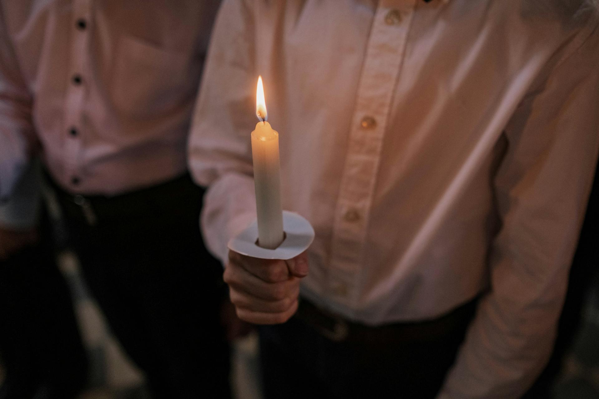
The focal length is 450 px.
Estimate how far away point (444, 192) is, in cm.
56.3
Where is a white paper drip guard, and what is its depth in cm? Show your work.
Location: (286, 247)
Edges: (229, 248), (313, 232)
Apparent size = √((313 - 229)² + (248 - 232)²) = 86 px
True size ≈ 7.7 cm
Depth = focal length · true size / apparent size = 450 · 7.7 / 86 = 40.3 cm
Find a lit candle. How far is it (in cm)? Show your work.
Location: (266, 176)
Edges: (260, 76), (272, 249)
Apparent size = √((272 - 260)² + (249 - 76)²) = 173 px
True size ≈ 13.9 cm
Depth = focal length · true size / apparent size = 450 · 13.9 / 173 = 36.2 cm
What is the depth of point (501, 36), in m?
0.477
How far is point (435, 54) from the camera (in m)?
0.495
